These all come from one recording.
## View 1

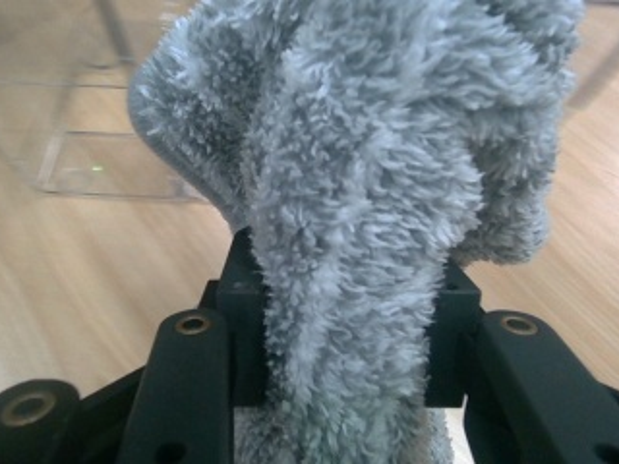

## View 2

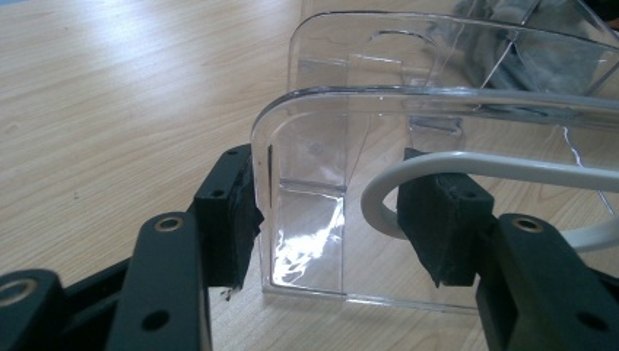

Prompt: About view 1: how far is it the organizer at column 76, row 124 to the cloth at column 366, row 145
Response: 235 millimeters

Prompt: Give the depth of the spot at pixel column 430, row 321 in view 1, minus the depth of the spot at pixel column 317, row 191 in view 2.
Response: -150 millimeters

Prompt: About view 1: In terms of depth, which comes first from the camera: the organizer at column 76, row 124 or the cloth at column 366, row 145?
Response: The cloth

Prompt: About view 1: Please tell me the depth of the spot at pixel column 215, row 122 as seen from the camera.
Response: 81 millimeters

